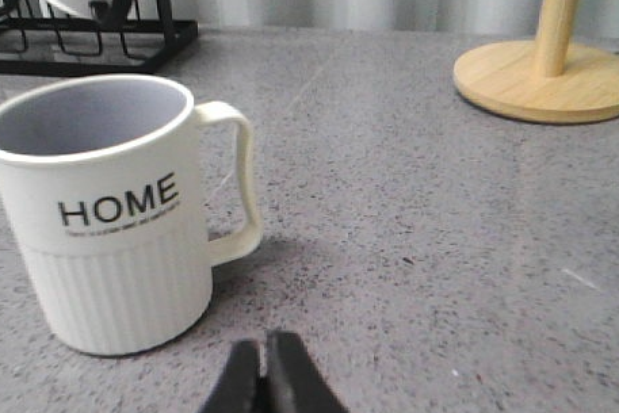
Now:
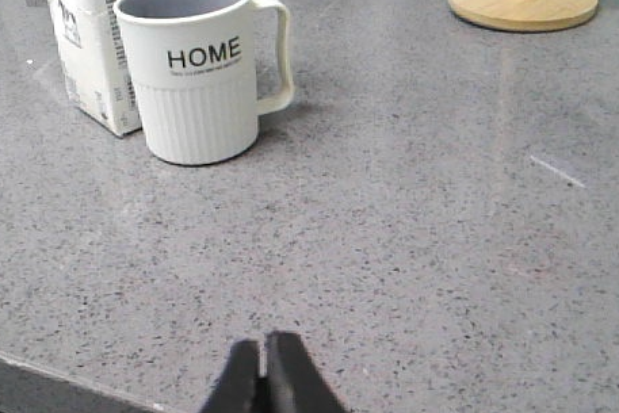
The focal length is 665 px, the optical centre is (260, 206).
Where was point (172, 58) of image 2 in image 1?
[68, 213]
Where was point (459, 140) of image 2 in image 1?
[507, 305]
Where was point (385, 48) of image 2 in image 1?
[380, 146]
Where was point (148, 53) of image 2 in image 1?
[33, 206]
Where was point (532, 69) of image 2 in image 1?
[583, 181]
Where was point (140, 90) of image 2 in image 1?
[27, 252]
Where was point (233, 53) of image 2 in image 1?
[166, 197]
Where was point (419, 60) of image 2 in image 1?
[427, 165]
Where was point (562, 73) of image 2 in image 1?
out of view
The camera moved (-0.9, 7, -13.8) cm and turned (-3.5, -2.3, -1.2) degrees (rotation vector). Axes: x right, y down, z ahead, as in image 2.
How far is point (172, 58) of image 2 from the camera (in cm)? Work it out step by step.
Match in image 1: (68, 213)
Lens distortion: small
Without the rotation = (68, 213) rotated by (3.5, 2.3, 1.2) degrees = (97, 169)
Shift in y = 169 − 58 = 111 px
Pixels from centre = 169 − 206 = -37 px
Depth = (focal length × move down − pixels from centre × move ahead) ÷ shift = (665 × 7 − (-37) × (-13.8)) ÷ 111 = (4655 − 510.6) ÷ 111 = 4144.4 ÷ 111 = 37.3 cm
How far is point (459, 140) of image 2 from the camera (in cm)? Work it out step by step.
Match in image 1: (507, 305)
Lens distortion: small
Without the rotation = (507, 305) rotated by (3.5, 2.3, 1.2) degrees = (534, 270)
Shift in y = 270 − 140 = 130 px
Pixels from centre = 270 − 206 = 64 px
Depth = (focal length × move down − pixels from centre × move ahead) ÷ shift = (665 × 7 − 64 × (-13.8)) ÷ 130 = (4655 − (-883.2)) ÷ 130 = 5538.2 ÷ 130 = 42.6 cm
